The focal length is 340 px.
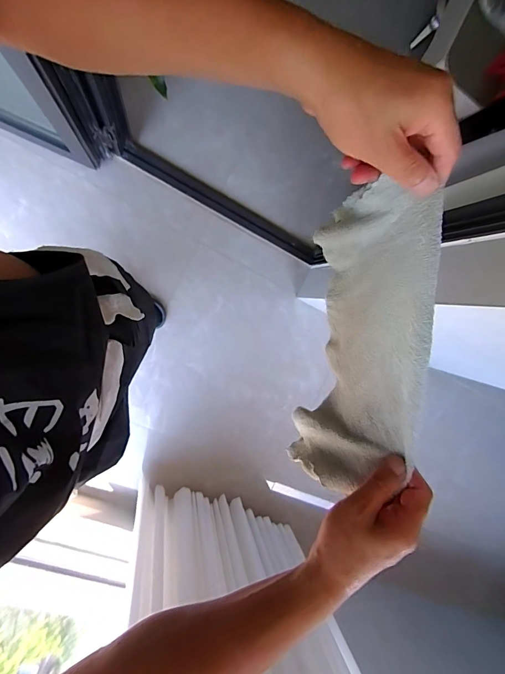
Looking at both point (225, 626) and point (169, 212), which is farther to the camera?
point (169, 212)

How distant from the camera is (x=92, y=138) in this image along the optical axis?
108.8 centimetres

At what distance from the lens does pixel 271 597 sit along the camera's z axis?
0.982 ft

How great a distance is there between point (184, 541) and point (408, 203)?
1.505 m

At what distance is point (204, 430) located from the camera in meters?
1.550

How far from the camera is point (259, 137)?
136.3 cm

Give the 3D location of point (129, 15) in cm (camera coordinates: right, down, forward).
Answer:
(-7.8, -20.3, 21.6)

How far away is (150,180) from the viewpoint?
132.5 cm

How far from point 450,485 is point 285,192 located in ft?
5.921

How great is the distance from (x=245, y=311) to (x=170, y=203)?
540 millimetres

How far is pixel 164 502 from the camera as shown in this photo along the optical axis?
1463 mm

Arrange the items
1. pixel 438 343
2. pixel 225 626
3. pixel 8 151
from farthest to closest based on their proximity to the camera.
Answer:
pixel 438 343 → pixel 8 151 → pixel 225 626

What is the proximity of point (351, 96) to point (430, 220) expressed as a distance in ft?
0.388

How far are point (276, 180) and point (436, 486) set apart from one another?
177.7 cm

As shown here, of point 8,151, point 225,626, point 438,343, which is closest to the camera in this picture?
point 225,626

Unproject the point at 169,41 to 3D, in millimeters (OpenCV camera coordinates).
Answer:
(-55, -198, 229)

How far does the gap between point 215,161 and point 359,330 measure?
1.292 m

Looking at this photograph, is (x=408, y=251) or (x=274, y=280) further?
(x=274, y=280)

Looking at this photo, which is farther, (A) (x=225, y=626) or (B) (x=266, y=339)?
(B) (x=266, y=339)

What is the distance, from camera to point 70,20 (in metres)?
0.216

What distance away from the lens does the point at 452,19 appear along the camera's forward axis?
1.190m

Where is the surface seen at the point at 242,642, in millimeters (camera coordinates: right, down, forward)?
(-8, 250, 280)

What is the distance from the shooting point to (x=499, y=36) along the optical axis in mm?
1121
